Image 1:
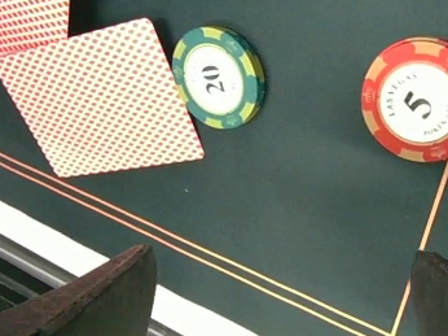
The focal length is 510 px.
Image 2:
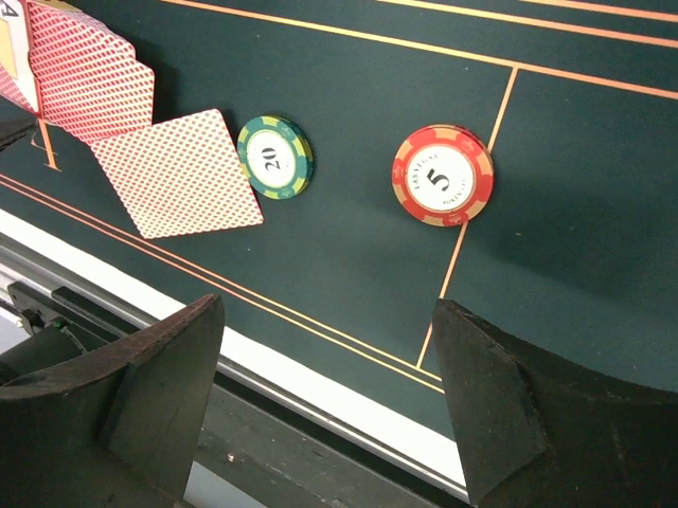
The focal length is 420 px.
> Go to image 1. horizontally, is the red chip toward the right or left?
Right
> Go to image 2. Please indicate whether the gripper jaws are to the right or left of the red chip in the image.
Left
